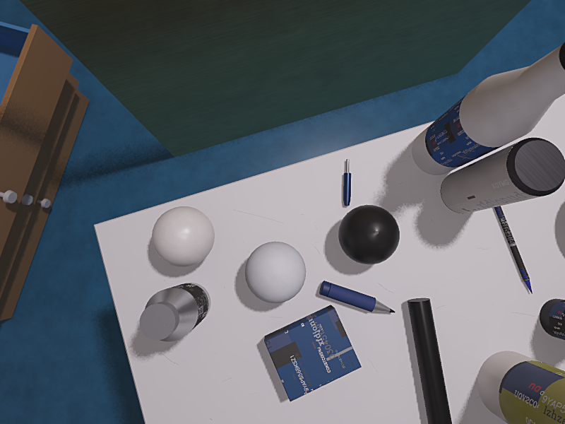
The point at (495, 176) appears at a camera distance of 0.330 m.
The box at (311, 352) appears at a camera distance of 0.387 m.
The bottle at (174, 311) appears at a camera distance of 0.306 m.
